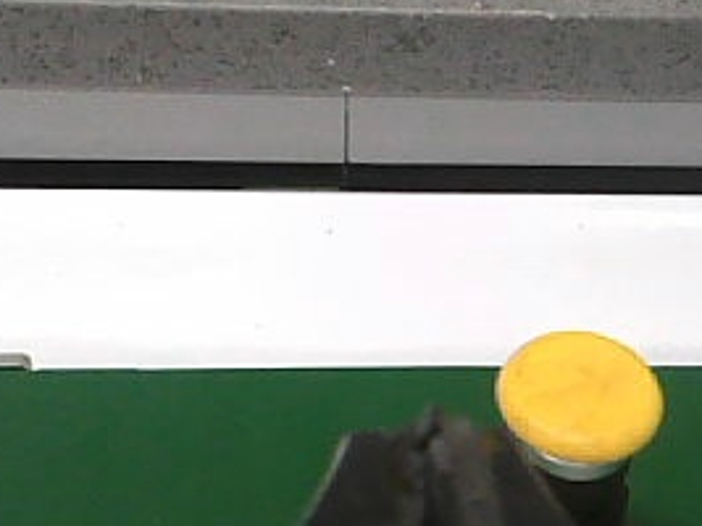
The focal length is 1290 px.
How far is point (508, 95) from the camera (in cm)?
53.2
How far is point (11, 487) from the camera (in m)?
0.357
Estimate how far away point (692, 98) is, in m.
0.535
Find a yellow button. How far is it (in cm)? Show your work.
Position in the image: (577, 395)
Edges: (498, 398), (661, 398)
Span in pixels = 661 - 498 = 163 px
Real span ≈ 3.7 cm
Depth = focal length * real span / span in pixels = 1290 * 3.7 / 163 = 29.3 cm
